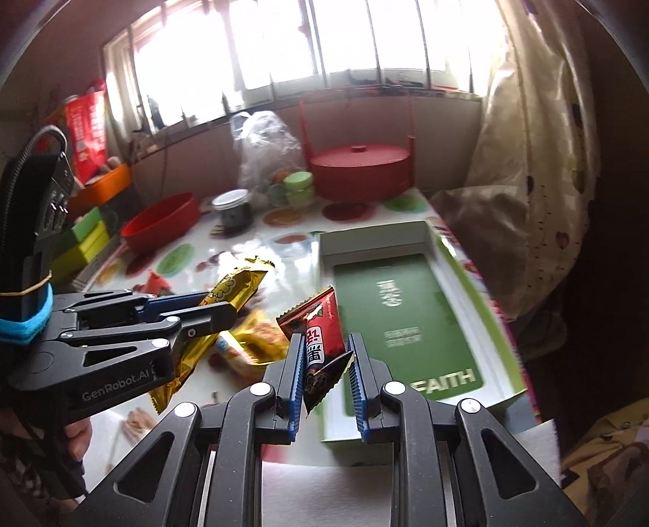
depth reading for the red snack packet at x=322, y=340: 11 cm
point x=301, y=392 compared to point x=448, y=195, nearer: point x=301, y=392
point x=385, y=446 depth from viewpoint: 15 cm
